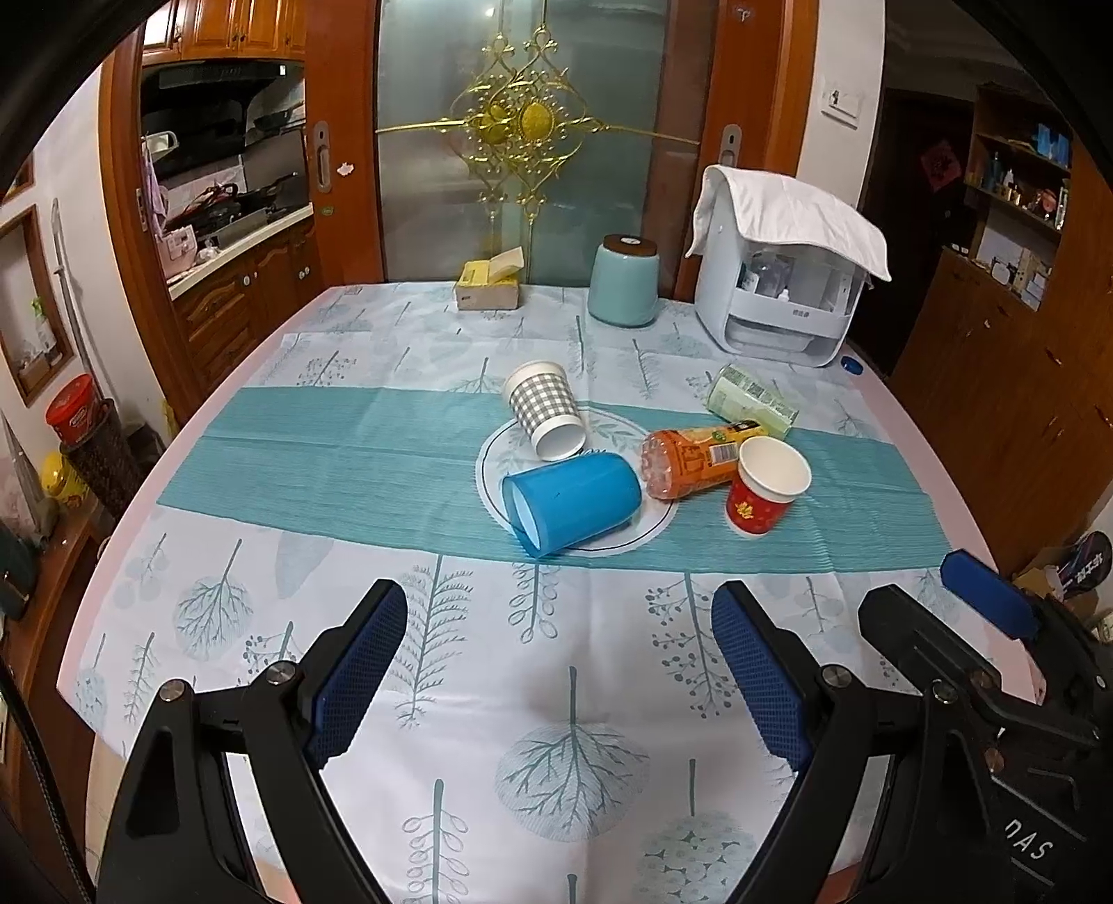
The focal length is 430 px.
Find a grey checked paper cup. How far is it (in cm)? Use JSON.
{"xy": [539, 393], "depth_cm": 40.6}
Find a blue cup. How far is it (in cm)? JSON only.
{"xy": [565, 503], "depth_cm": 32.3}
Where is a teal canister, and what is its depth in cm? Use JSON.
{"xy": [627, 265], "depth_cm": 57.6}
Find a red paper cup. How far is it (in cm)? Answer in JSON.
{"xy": [774, 475], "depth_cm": 33.5}
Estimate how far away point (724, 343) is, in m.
0.61
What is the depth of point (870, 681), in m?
0.26
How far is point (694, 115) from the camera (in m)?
0.53
